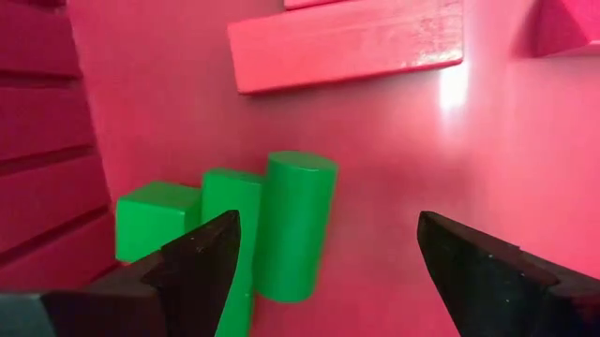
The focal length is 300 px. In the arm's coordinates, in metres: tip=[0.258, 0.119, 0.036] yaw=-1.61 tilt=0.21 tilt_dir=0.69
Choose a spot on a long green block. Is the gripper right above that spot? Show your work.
Long green block: at (298, 187)
Spot straight below the gripper: (332, 212)
Gap right in the picture ~ -0.013 m
Gap up in the picture ~ 0.013 m
Picture right, in the arm's axes = (cos(yaw), sin(yaw)) = (cos(-1.61), sin(-1.61)) = (-0.039, -0.999)
Picture up, in the arm's axes = (-sin(yaw), cos(yaw)) = (0.999, -0.039)
Move = gap right * picture right + gap up * picture up = -0.013 * (-0.039, -0.999) + 0.013 * (0.999, -0.039) = (0.013, 0.012) m
Goal = tip + move = (0.258, 0.119) + (0.013, 0.012) = (0.271, 0.131) m
Length of the move = sqrt(0.013**2 + 0.012**2) = 0.018 m
Lined up (within 0.02 m)? 0.018 < 0.02, so yes
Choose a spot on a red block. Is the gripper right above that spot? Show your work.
Red block: at (349, 40)
Spot straight below the gripper: (332, 212)
Gap right in the picture ~ 0.005 m
Gap up in the picture ~ 0.068 m
Picture right, in the arm's axes = (cos(yaw), sin(yaw)) = (cos(-1.61), sin(-1.61)) = (-0.039, -0.999)
Picture up, in the arm's axes = (-sin(yaw), cos(yaw)) = (0.999, -0.039)
Move = gap right * picture right + gap up * picture up = 0.005 * (-0.039, -0.999) + 0.068 * (0.999, -0.039) = (0.068, -0.008) m
Goal = tip + move = (0.258, 0.119) + (0.068, -0.008) = (0.326, 0.111) m
Length of the move = sqrt(0.068**2 + (-0.008)**2) = 0.068 m
Lined up (within 0.02 m)? 0.068 >= 0.02, so no
